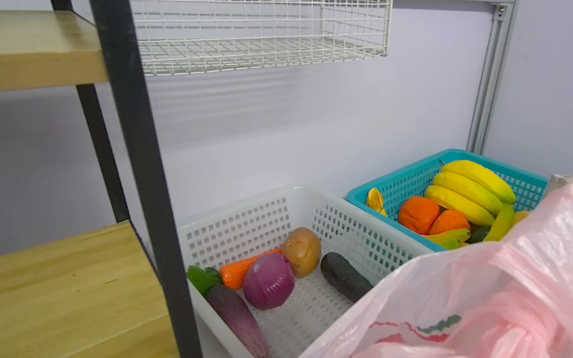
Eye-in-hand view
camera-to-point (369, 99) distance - 63.9 cm
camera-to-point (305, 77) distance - 57.3 cm
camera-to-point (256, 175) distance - 58.8 cm
